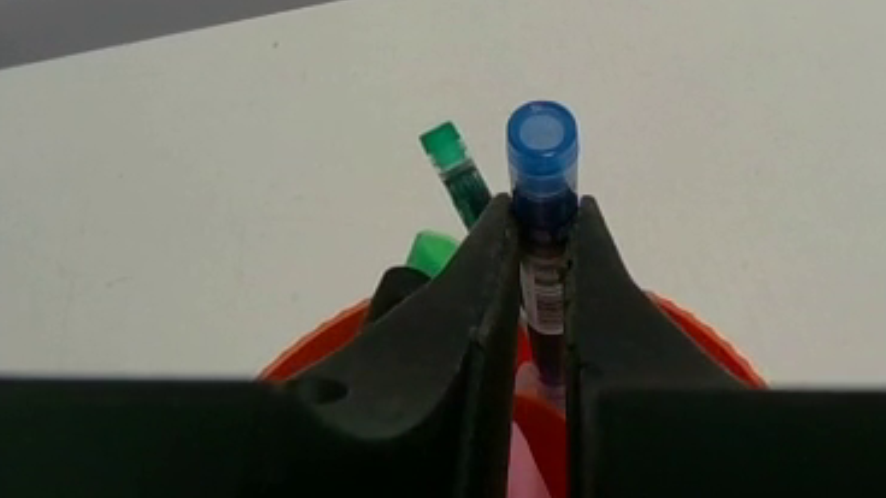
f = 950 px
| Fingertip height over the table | 18.1 cm |
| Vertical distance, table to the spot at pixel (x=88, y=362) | 0.0 cm |
